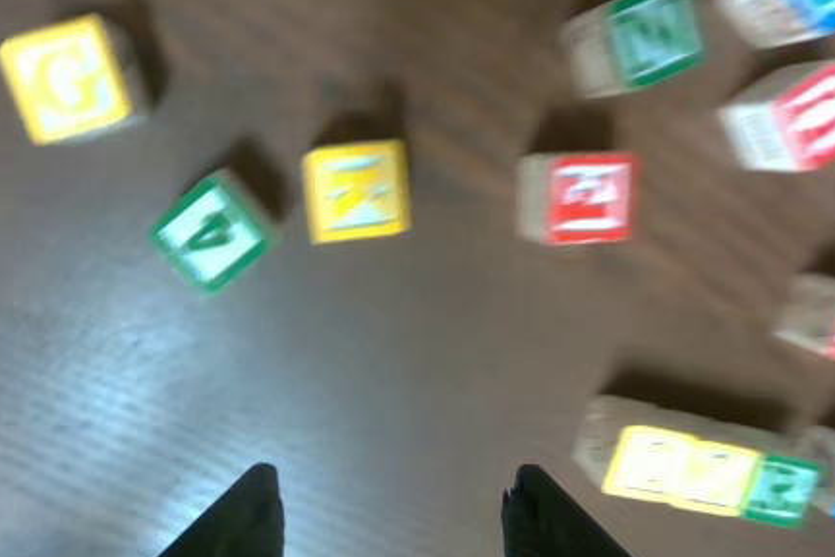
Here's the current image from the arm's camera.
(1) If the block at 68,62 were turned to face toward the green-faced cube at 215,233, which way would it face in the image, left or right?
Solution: right
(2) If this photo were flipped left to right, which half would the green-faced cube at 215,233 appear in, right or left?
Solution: right
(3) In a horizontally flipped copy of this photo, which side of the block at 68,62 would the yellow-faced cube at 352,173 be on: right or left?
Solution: left
